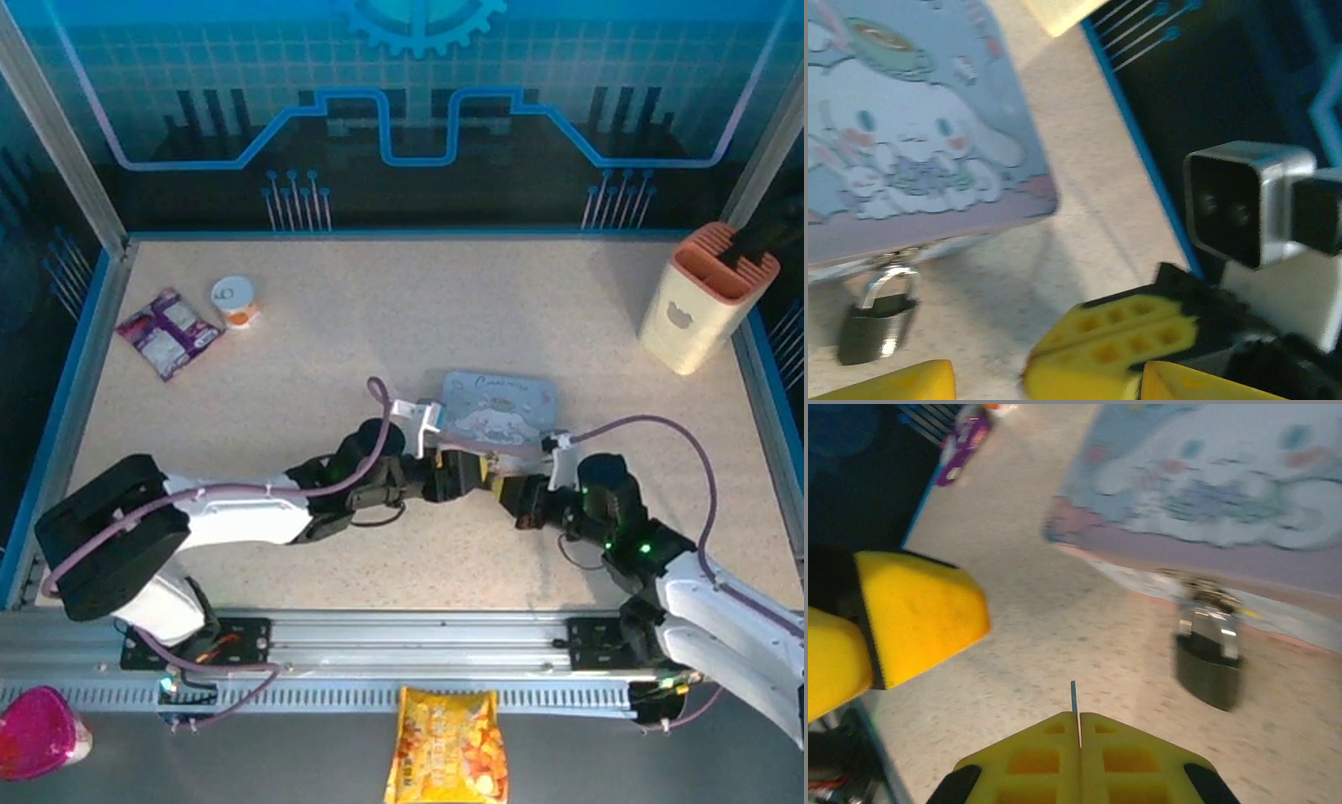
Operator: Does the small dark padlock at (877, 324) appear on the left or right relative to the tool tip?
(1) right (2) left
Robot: 2
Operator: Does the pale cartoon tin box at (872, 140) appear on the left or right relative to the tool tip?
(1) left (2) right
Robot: 1
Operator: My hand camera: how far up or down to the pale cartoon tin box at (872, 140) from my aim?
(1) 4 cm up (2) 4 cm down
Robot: 1
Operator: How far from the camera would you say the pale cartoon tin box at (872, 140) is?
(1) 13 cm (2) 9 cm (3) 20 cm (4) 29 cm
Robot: 1
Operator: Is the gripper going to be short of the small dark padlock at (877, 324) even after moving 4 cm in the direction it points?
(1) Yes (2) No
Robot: 1
